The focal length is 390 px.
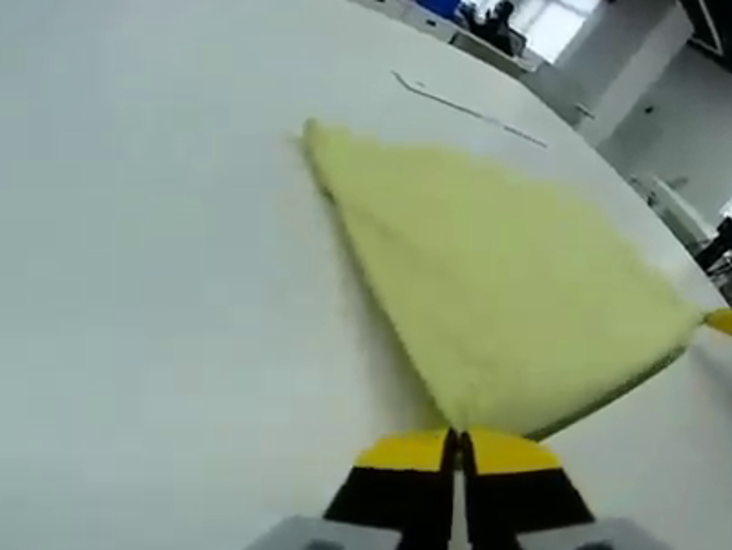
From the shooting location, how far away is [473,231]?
23.0cm

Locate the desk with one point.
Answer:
(90, 298)

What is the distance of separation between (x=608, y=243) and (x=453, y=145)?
188 mm

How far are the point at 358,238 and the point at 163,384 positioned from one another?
0.366 feet

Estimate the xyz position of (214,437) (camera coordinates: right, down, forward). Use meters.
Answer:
(-0.048, 0.048, 0.103)

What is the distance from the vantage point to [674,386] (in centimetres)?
22.7

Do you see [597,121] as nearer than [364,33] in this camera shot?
No

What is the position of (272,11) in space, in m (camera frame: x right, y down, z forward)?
(-0.155, -0.363, 0.444)

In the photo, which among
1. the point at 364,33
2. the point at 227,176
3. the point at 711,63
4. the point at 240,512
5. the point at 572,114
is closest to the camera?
the point at 240,512

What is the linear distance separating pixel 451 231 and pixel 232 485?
0.175 meters

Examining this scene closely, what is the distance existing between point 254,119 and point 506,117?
470mm

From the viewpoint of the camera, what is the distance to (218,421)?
10.7 cm

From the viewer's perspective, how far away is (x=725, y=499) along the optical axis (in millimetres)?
153

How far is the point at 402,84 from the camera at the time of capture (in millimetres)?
426

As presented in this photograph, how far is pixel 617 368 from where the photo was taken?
19.0 cm

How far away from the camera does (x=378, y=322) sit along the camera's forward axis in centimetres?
16.2

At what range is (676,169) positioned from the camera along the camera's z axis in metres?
3.429

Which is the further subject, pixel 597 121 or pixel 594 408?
pixel 597 121
